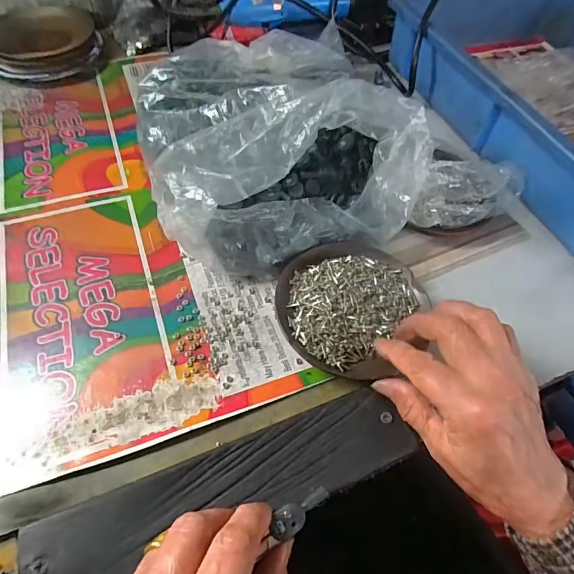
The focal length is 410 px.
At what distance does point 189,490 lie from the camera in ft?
0.763

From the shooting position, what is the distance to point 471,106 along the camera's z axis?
0.417 meters

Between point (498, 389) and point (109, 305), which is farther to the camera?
point (109, 305)

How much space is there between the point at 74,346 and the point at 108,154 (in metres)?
0.210

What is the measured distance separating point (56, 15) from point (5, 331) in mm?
434

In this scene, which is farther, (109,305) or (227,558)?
(109,305)

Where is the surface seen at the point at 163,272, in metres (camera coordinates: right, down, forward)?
(-0.100, -0.012, 0.328)

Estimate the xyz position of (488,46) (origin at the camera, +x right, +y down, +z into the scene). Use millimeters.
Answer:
(290, -345, 582)

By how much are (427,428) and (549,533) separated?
0.079 m

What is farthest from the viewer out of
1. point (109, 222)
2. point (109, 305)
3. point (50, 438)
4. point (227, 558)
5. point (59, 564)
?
point (109, 222)

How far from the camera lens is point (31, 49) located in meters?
0.469

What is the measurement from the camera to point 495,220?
383mm

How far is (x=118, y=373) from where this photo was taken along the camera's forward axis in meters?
0.277

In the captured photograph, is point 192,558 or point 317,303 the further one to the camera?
point 317,303

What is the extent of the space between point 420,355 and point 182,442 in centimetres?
15.8

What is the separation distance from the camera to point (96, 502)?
225 millimetres

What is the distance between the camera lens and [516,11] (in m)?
0.552

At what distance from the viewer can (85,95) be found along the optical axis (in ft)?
1.489

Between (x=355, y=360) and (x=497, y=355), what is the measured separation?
0.291 ft

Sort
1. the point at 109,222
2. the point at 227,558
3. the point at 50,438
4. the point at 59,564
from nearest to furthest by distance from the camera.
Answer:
the point at 227,558 → the point at 59,564 → the point at 50,438 → the point at 109,222

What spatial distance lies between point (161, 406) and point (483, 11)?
64.6cm

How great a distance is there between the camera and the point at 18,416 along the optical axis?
9.98 inches

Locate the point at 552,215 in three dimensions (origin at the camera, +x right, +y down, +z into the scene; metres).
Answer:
(0.241, -0.065, 0.369)
